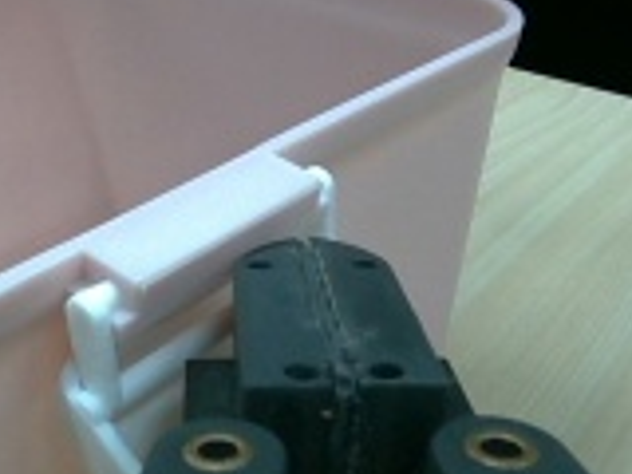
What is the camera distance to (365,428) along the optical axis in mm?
75

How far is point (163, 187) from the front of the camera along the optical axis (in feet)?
0.882

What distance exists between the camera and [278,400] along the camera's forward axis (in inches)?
2.91

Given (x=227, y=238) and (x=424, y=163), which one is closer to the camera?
(x=227, y=238)

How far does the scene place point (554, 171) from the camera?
16.11 inches

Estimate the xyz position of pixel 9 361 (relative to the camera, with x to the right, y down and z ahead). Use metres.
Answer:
(-0.032, 0.013, 0.087)

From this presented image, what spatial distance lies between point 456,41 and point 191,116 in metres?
0.090

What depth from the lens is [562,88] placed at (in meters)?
0.497

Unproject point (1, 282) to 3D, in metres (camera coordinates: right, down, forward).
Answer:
(-0.032, 0.005, 0.084)

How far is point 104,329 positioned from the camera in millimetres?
87

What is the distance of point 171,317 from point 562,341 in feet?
0.783

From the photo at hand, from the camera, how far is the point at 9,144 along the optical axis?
26.5cm

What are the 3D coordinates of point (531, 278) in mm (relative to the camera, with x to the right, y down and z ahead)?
(79, 16, 329)

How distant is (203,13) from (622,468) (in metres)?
0.173

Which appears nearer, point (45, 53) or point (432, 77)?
point (432, 77)

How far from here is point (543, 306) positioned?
1.032ft

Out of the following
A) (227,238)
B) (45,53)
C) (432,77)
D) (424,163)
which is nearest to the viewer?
(227,238)

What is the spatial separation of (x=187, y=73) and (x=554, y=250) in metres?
0.173

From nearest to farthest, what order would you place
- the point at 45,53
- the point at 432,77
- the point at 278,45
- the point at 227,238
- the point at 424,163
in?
the point at 227,238, the point at 432,77, the point at 424,163, the point at 278,45, the point at 45,53

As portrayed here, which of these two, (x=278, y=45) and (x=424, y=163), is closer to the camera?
(x=424, y=163)

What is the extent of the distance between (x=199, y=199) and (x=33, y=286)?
0.063ft

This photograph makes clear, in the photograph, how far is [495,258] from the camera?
1.116 feet

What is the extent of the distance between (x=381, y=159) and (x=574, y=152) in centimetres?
31.3
